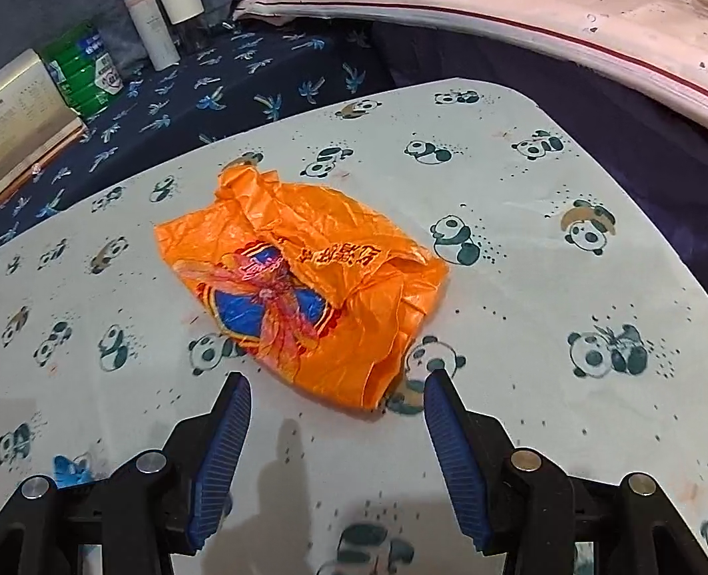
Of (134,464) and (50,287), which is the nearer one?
(134,464)

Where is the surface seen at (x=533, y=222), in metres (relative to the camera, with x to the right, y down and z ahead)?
(0.090, -0.032, 0.190)

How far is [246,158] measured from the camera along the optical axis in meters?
0.287

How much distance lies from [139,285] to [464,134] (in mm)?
226

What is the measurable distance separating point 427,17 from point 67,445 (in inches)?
19.40

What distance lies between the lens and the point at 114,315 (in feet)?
0.703

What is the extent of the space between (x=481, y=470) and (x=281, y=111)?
60.4 centimetres

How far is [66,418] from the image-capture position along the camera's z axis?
0.174 metres

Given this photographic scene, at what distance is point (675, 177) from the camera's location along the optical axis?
14.51 inches

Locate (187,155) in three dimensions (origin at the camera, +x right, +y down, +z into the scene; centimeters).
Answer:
(-14.7, -11.7, 33.3)

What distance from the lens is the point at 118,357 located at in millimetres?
193

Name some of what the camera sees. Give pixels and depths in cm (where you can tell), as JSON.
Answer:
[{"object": "crumpled orange plastic bag", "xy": [307, 286], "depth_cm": 18.2}, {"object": "blue tape", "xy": [70, 468], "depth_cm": 15.3}, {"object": "pink ledge", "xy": [601, 12]}]

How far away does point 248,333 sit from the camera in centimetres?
16.8

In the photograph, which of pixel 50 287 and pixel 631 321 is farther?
pixel 50 287

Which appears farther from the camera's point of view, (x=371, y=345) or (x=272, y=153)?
(x=272, y=153)

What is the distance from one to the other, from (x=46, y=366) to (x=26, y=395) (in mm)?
25

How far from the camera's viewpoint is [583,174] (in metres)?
0.206

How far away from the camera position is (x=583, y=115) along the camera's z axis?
436 mm
